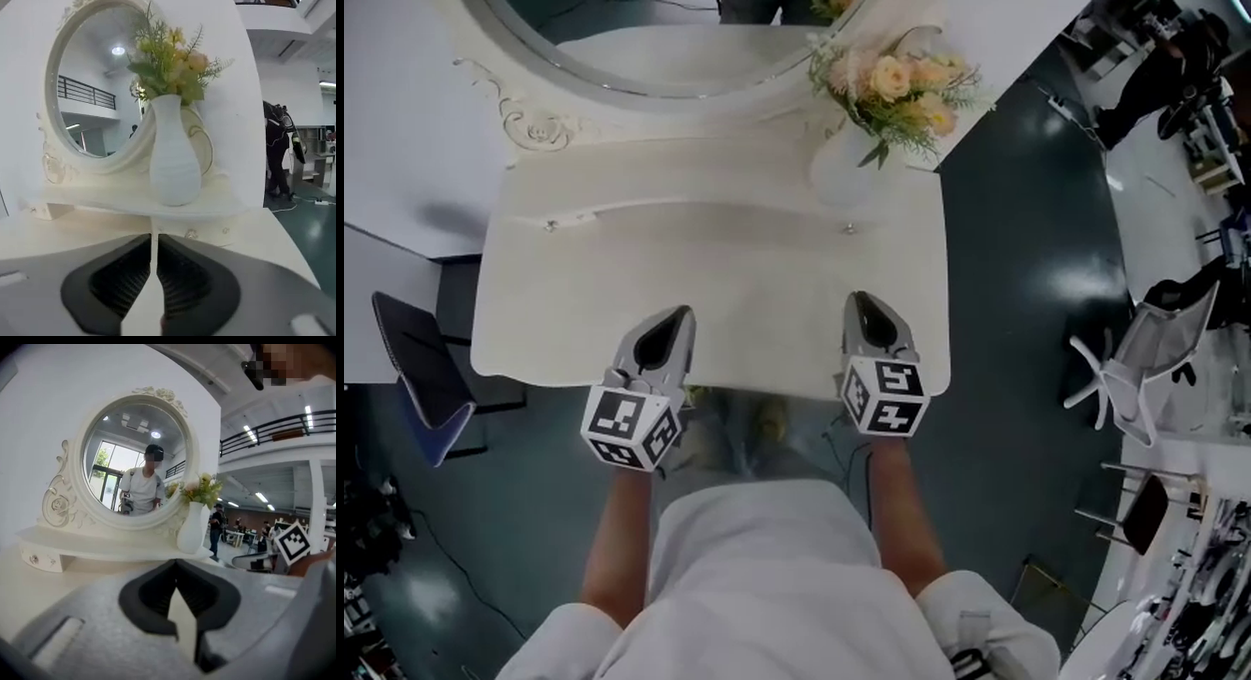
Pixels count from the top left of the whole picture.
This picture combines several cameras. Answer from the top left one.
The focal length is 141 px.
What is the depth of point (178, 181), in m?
0.29
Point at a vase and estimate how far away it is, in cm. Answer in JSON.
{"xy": [174, 165], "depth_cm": 28.1}
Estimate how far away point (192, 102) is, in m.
0.36
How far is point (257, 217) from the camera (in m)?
0.36
